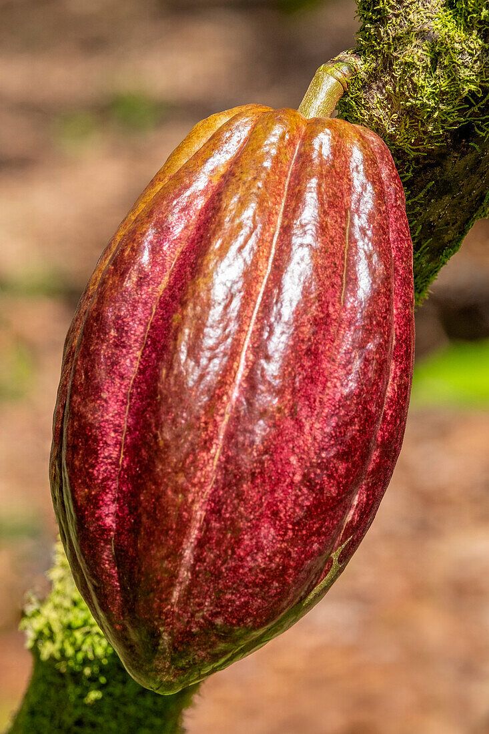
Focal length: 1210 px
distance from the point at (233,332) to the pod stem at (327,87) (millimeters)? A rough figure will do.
Just about 97 mm.
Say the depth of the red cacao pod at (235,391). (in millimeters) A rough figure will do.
I'd say 345 mm.
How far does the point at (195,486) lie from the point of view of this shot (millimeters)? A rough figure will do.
About 342 mm from the camera.
